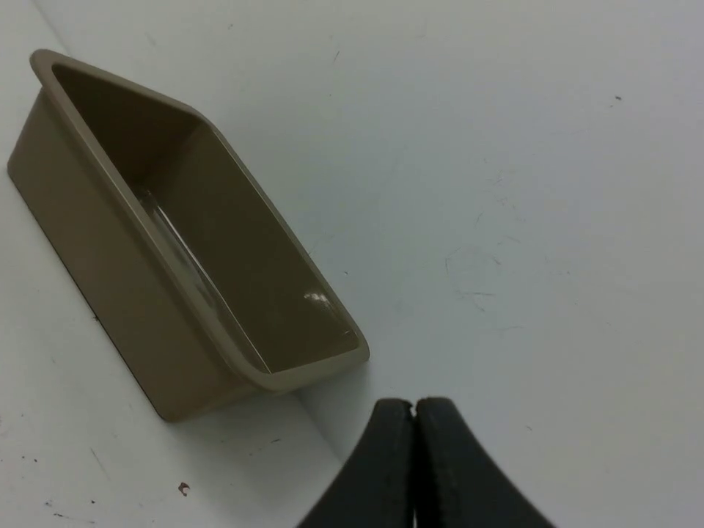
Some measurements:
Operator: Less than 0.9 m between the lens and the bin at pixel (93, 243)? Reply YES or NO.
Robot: YES.
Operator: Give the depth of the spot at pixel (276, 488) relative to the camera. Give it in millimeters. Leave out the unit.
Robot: 538
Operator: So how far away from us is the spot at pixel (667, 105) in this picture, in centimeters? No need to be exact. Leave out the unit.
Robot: 55
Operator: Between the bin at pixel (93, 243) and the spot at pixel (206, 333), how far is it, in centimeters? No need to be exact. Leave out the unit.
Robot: 12
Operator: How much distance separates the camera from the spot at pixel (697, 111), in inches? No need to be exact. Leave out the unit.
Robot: 21
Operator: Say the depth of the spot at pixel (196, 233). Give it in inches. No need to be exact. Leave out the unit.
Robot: 26
